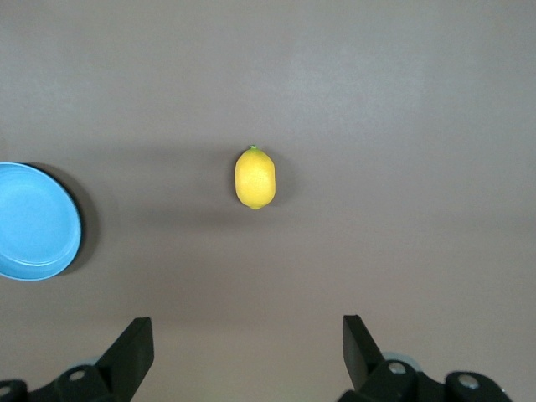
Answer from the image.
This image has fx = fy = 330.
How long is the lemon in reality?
approx. 9.3 centimeters
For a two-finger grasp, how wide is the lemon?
approx. 5.8 centimeters
